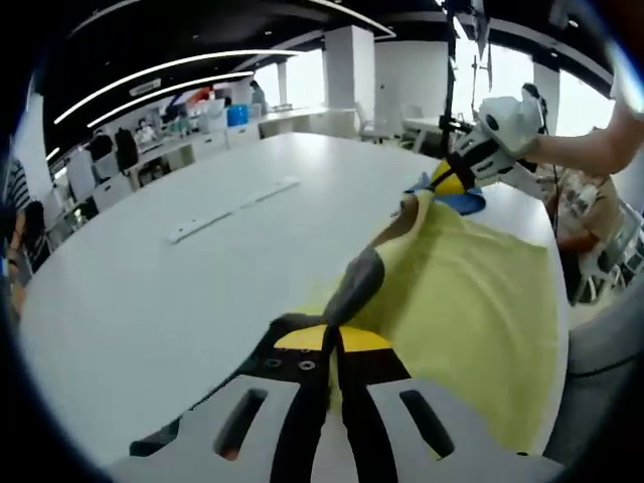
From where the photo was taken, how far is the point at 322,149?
0.686 metres

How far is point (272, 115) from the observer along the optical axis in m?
2.765

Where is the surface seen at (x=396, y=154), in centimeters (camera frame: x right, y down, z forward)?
(21.2, -26.8, 63.0)

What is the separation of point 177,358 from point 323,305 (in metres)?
0.166

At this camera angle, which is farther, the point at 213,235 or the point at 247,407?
the point at 213,235

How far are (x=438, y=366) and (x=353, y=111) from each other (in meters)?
3.476

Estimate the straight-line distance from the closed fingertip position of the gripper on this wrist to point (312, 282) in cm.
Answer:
10.9

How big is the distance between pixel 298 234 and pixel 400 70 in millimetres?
4635

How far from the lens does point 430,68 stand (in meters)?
2.795

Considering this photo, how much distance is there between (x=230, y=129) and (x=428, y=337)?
237.1cm

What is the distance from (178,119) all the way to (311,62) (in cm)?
363.1

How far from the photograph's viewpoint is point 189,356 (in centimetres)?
15.0

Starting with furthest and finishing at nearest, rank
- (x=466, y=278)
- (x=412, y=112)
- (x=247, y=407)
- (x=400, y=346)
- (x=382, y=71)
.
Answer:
(x=382, y=71), (x=412, y=112), (x=466, y=278), (x=400, y=346), (x=247, y=407)

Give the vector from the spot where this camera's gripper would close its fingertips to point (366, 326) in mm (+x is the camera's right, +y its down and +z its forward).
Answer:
(36, 32, 60)

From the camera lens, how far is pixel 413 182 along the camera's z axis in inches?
17.50

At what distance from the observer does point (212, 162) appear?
0.679 metres

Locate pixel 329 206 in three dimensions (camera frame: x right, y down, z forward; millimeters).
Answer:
(-3, -53, 364)

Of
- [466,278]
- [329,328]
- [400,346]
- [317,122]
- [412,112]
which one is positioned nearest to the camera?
[329,328]

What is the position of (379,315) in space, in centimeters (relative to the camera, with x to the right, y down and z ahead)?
(4.7, 7.5, 19.4)

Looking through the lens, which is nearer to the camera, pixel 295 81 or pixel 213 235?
pixel 213 235

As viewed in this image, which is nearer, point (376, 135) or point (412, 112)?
point (412, 112)

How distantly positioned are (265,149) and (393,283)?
720mm

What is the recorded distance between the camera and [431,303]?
20.1 cm

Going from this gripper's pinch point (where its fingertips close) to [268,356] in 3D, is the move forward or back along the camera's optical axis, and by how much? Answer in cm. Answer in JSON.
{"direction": "back", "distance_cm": 4.6}

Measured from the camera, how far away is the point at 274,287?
22.6cm

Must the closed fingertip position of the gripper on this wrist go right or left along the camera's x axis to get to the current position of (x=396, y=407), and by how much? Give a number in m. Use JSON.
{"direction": "right", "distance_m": 0.023}

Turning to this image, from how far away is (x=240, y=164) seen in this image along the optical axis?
0.606m
